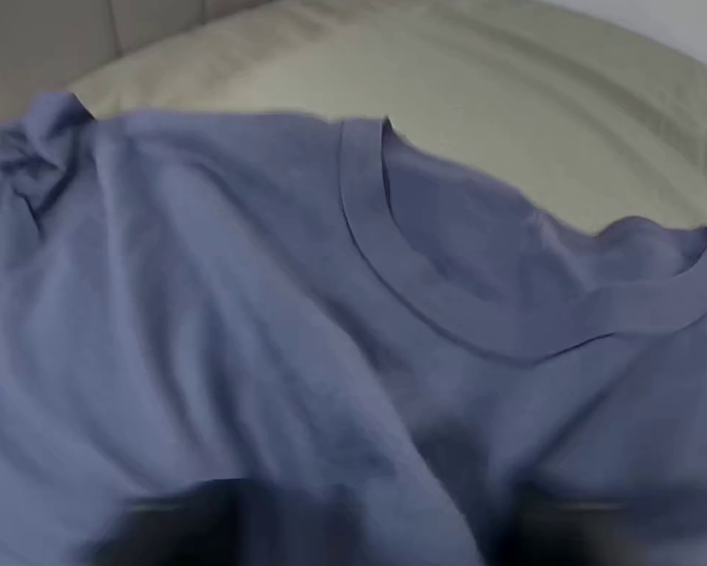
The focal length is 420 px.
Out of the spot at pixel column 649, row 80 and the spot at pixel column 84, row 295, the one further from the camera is the spot at pixel column 649, row 80.
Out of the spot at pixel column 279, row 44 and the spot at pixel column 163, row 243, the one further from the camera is the spot at pixel column 279, row 44.
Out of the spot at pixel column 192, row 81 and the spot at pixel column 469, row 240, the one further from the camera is the spot at pixel column 192, row 81.
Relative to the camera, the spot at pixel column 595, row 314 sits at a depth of 6.0 inches.
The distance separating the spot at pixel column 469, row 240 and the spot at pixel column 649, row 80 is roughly 15.1 inches.
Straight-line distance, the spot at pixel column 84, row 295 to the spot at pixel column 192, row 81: 7.6 inches.
